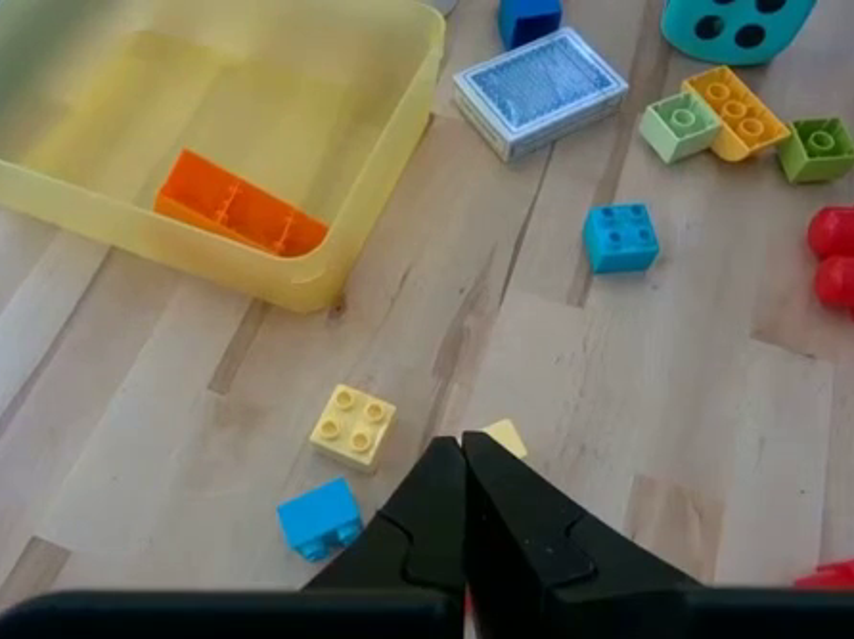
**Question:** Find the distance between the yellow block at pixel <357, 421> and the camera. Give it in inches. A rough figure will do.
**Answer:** The yellow block at pixel <357, 421> sits about 12 in away.

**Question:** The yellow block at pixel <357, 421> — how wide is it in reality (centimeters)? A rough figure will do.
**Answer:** Approximately 3 cm.

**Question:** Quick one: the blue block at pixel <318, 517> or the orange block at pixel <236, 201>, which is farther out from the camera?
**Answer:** That's the orange block.

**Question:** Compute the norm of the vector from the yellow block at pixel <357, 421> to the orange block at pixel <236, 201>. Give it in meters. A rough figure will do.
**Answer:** About 0.13 m.

